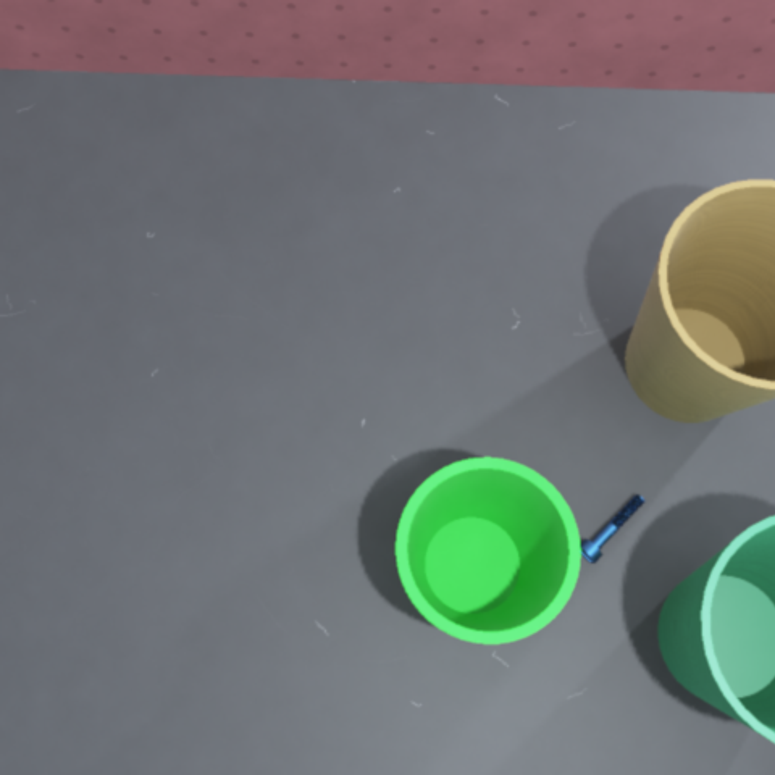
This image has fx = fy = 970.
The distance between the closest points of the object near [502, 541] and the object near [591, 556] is 2 cm.
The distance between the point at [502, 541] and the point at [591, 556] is 4 cm.
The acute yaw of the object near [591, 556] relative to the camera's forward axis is 46°.
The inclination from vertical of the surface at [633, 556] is 90°.
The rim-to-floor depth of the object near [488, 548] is 8 cm.
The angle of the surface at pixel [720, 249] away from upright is 7°.
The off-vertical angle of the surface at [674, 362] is 7°.
